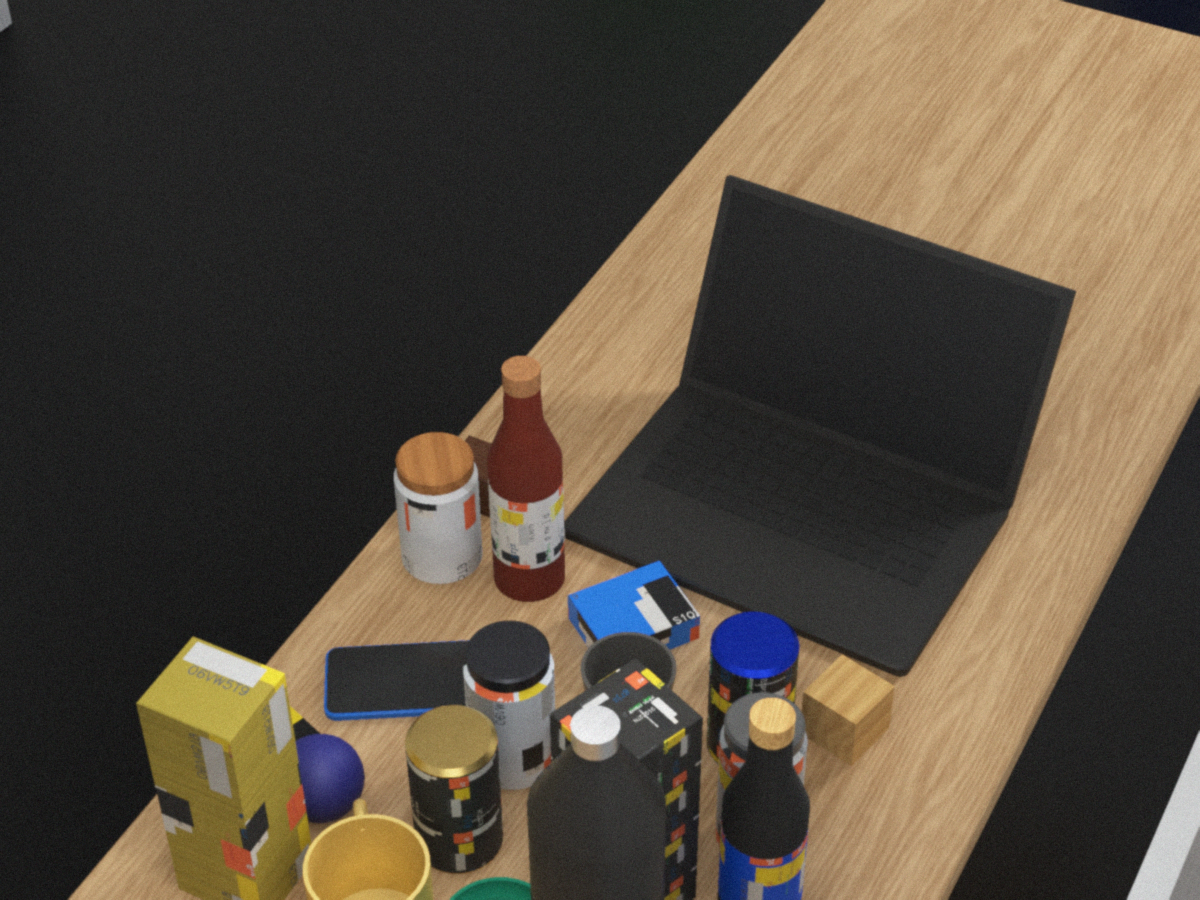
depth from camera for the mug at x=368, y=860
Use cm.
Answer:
approximately 161 centimetres
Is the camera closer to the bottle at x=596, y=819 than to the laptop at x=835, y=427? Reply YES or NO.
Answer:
YES
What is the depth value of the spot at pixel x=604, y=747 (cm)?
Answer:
approximately 134 centimetres
